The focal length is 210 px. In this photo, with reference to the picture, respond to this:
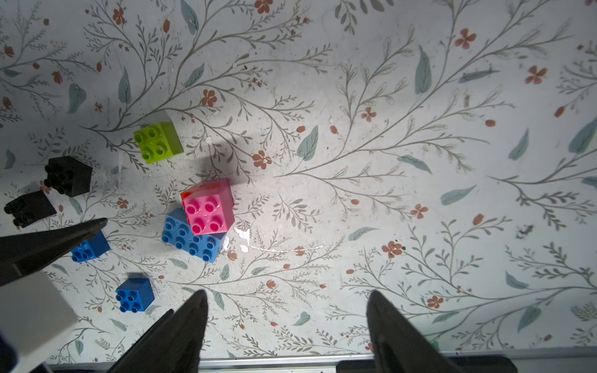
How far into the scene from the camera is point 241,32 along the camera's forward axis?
0.615 ft

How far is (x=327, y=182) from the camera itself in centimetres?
21.3

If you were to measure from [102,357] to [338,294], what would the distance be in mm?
391

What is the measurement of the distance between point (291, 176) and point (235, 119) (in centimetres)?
7.7

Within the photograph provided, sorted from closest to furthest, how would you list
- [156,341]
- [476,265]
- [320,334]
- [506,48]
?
1. [156,341]
2. [506,48]
3. [476,265]
4. [320,334]

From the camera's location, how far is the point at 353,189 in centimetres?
21.2

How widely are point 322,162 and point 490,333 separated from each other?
26.4 centimetres

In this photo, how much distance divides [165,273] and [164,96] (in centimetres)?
20.4

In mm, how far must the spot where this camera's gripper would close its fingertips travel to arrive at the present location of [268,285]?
176

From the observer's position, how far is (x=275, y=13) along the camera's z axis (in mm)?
180

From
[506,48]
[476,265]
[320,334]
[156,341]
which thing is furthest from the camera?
[320,334]

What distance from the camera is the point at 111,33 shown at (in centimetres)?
20.1

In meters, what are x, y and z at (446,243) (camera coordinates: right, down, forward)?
(0.161, 0.058, 0.214)

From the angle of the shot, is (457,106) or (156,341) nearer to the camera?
(156,341)

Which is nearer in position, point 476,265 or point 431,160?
point 431,160

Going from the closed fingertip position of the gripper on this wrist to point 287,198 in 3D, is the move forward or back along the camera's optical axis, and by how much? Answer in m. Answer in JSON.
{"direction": "forward", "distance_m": 0.128}

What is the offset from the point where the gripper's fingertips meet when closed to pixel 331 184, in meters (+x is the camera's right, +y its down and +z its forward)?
(0.041, -0.049, 0.118)

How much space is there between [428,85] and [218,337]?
0.370 meters

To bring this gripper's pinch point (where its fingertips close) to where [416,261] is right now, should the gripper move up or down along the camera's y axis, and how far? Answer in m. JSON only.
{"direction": "down", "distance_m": 0.028}

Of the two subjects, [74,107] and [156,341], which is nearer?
[156,341]

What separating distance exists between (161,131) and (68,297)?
1.003 feet

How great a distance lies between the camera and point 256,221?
9.26 inches

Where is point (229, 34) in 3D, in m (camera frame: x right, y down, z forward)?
(-0.055, -0.125, 0.189)

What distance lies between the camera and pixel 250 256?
248 mm

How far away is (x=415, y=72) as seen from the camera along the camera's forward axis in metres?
0.179

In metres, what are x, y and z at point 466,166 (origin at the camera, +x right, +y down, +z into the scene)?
(0.164, -0.014, 0.193)

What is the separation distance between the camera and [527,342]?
23.1cm
